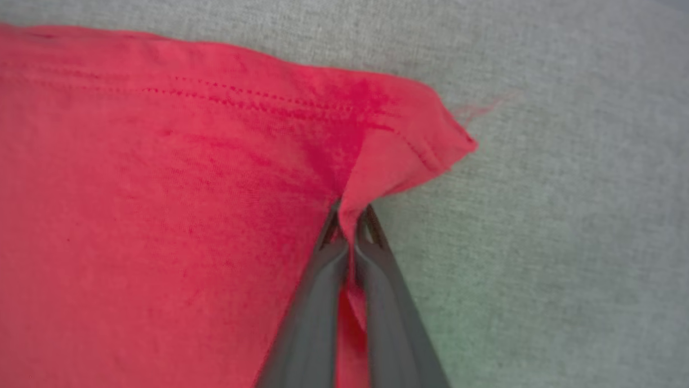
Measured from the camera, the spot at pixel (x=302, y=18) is 10.5 centimeters away.
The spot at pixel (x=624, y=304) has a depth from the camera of 10.0 centimeters.
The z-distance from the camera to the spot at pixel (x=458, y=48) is 10.2 centimeters.
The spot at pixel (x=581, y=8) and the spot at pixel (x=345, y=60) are 9.1 centimeters apart.
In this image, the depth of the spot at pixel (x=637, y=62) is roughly 9.5 centimeters.
